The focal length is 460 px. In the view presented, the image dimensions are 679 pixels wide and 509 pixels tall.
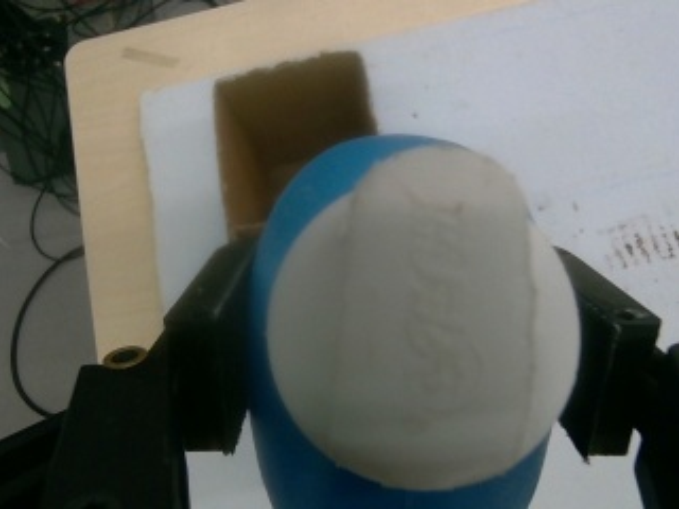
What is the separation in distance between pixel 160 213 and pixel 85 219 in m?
0.090

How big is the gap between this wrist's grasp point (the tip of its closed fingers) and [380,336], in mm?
53

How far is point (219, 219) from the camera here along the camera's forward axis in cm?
45.9

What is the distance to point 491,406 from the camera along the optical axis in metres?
0.060

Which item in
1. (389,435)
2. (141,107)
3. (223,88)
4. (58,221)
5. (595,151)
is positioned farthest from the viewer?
(58,221)

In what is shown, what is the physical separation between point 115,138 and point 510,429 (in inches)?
20.90

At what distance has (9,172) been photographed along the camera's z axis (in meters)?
1.229

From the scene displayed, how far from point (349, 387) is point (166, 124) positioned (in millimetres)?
485

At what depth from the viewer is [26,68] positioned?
1.177m

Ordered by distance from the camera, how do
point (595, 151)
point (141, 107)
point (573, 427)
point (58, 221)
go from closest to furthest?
point (573, 427) < point (595, 151) < point (141, 107) < point (58, 221)

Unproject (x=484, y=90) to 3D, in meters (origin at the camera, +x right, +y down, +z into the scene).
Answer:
(0.142, -0.161, 0.449)

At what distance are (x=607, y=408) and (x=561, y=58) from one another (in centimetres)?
46.4

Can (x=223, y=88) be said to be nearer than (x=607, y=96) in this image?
Yes

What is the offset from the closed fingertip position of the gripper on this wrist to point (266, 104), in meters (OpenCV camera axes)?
(-0.063, -0.115, 0.218)

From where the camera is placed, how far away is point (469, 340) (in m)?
0.060

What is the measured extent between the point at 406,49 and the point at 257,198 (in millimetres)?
228

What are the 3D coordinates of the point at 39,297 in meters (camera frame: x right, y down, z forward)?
(-0.765, 0.111, 1.175)

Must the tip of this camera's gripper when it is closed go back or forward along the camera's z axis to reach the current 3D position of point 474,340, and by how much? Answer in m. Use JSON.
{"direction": "back", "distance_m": 0.053}

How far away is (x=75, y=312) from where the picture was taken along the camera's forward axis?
1.157 m

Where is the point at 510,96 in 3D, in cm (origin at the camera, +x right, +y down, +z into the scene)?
(16.6, -15.4, 44.6)

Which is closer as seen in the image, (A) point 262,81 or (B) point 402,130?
(A) point 262,81

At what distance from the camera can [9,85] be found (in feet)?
3.867

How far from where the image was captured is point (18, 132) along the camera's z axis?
46.75 inches

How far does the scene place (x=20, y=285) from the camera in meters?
1.186

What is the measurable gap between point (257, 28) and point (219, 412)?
507 mm

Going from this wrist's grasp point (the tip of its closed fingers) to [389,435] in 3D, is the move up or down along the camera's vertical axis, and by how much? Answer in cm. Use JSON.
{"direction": "down", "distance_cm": 1.6}

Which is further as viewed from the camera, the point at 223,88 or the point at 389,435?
the point at 223,88
